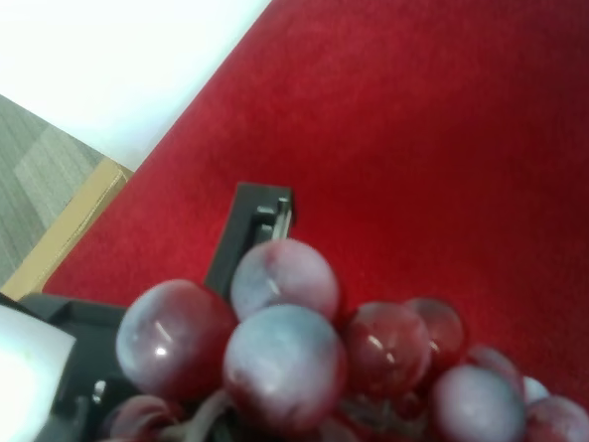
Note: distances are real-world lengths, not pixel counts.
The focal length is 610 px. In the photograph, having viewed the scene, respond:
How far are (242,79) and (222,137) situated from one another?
4.9 centimetres

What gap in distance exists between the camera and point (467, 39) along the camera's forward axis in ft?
1.381

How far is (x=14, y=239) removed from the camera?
4.710 feet

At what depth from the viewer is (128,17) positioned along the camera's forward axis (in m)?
0.478

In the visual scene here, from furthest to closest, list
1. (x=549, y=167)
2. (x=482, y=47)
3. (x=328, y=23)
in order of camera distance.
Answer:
(x=328, y=23) → (x=482, y=47) → (x=549, y=167)

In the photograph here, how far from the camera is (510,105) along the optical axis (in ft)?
1.297

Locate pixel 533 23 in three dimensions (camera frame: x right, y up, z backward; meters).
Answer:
(0.158, 0.131, -0.408)

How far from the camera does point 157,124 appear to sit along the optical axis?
0.564 m

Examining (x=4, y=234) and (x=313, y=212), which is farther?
(x=4, y=234)

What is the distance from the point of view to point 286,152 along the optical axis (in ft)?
1.441

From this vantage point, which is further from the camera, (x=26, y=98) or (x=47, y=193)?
(x=47, y=193)

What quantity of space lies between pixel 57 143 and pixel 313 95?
3.931 ft

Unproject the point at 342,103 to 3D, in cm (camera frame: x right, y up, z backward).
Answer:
(3.4, 8.3, -43.7)

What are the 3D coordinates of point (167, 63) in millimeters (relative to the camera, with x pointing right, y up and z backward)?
(-106, 132, -519)

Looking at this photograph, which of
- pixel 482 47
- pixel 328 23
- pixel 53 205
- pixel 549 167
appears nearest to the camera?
pixel 549 167

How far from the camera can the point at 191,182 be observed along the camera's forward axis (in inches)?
18.06

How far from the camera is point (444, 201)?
0.388 metres

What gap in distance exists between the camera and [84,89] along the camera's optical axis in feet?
1.679

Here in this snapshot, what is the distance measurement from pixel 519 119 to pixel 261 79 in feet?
0.622

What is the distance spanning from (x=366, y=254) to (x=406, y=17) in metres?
0.177

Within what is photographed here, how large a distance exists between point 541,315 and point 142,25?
36.0 cm

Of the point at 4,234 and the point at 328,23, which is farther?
the point at 4,234

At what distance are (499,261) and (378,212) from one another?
82mm
